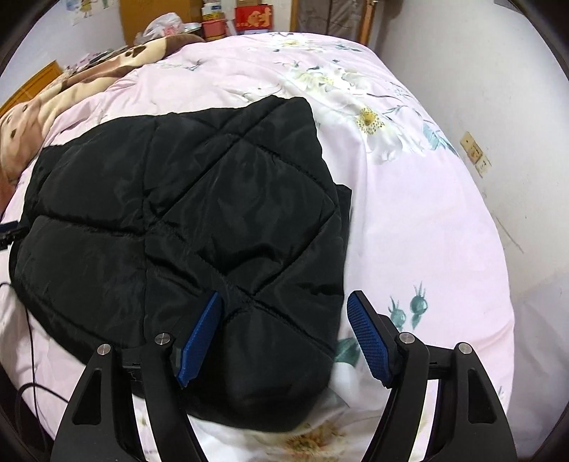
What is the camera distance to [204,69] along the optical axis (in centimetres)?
44.0

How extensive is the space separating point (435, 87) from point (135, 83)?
1583 millimetres

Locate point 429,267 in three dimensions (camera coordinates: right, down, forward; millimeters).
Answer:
(130, 26, 164)

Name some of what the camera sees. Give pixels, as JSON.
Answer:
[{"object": "wall socket", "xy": [475, 152]}, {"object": "wooden cabinet", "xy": [149, 14]}, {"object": "red box", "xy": [254, 17]}]

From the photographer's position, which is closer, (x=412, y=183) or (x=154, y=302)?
(x=154, y=302)

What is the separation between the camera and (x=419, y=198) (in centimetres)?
19.1

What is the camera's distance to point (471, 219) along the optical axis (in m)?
0.186

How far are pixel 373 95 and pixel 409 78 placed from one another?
1598mm

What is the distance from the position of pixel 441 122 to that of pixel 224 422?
4.983 ft

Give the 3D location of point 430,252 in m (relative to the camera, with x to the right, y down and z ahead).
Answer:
(0.136, 0.012, 0.170)

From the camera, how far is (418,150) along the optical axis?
0.216 metres

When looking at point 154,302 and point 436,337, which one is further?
point 436,337

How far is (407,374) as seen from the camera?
5.2 centimetres

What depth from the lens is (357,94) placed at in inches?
11.38

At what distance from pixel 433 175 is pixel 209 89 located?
44.4cm

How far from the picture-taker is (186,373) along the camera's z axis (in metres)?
0.060

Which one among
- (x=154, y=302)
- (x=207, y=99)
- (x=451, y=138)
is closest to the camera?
(x=154, y=302)

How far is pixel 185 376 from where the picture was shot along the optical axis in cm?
5.8
